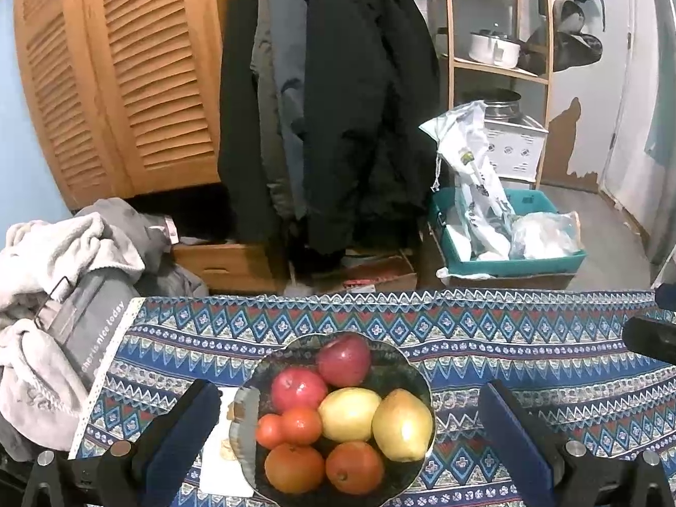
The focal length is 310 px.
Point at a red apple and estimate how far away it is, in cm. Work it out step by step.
Pixel: (345, 360)
Endpoints: (316, 363), (370, 357)
Size in the image = sqrt((370 - 316)^2 + (363 - 357)^2) = 54 px
Physical size: about 6.5 cm
Distance from the camera = focal length * physical size / size in the image = 310 * 6.5 / 54 = 37.3 cm
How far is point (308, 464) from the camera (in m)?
0.294
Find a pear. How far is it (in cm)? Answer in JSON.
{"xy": [401, 422], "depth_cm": 29.6}
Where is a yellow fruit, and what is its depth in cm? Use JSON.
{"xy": [348, 410], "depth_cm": 33.1}
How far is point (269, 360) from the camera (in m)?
0.401
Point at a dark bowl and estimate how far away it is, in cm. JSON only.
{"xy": [390, 371], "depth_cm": 38.8}
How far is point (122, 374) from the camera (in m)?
0.398
